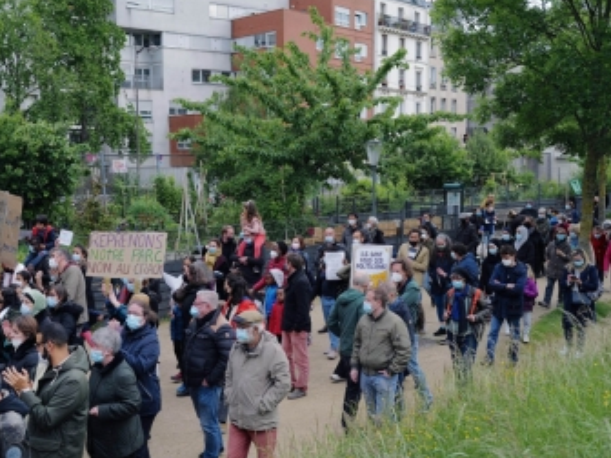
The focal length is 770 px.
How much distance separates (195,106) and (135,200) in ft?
10.9

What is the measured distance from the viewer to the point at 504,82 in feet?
65.1

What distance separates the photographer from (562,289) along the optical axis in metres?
12.3

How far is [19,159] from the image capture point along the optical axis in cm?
1886

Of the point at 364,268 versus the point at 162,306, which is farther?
the point at 162,306

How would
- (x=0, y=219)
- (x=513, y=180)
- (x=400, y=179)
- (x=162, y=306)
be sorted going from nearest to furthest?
(x=0, y=219), (x=162, y=306), (x=400, y=179), (x=513, y=180)

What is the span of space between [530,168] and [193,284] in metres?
64.9

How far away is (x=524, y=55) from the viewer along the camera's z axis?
62.7 feet

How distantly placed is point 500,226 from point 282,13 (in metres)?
33.1

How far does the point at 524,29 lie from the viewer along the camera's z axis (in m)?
18.8

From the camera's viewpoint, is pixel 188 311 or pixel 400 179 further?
pixel 400 179

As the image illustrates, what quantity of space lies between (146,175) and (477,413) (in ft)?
70.9

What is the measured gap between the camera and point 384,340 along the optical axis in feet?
24.4

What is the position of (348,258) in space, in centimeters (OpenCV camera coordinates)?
(74, 53, 1361)

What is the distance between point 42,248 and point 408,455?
1147 cm

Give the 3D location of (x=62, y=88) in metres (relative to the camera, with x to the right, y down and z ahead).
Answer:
(-10.69, -6.20, 33.53)

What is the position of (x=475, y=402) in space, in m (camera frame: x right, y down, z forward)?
(1.40, 1.43, 6.47)

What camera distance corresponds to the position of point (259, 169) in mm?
20486

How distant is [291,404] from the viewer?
966cm

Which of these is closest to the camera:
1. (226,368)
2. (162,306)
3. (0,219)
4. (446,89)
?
(226,368)

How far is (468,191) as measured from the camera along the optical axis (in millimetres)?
32789

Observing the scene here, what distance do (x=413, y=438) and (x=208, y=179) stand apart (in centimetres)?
1923
